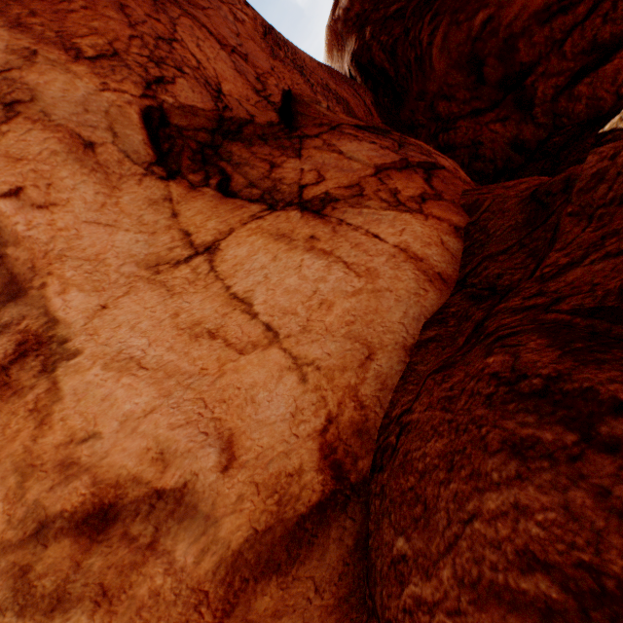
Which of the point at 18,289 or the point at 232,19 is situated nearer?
the point at 18,289

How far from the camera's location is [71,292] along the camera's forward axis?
363 cm

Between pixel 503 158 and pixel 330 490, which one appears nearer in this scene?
pixel 330 490

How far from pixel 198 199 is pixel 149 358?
2.57m

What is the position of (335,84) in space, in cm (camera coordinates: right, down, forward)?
(77, -729, 999)

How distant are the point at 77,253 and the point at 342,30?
15749 millimetres

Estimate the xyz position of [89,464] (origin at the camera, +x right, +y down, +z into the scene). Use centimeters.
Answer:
(-208, 143, 291)

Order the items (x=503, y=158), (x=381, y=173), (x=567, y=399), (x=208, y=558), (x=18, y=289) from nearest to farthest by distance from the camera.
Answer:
(x=567, y=399) < (x=208, y=558) < (x=18, y=289) < (x=381, y=173) < (x=503, y=158)

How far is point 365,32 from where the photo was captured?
1284 cm

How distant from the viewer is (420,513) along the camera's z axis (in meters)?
2.27

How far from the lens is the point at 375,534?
2.96m

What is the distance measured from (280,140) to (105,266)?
3.95 m

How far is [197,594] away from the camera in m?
2.92

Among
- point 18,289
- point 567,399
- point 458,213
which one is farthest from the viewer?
point 458,213

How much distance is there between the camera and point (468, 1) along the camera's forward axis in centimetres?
1049

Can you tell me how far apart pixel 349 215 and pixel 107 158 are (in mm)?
3527

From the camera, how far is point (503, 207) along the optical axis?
168 inches

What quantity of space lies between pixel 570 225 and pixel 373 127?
6.48m

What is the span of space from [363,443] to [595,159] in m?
3.34

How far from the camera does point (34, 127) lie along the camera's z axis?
411cm

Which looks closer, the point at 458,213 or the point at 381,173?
the point at 458,213

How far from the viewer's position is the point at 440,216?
4.70 metres

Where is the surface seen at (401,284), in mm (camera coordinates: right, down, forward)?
(1152, -343, 3986)
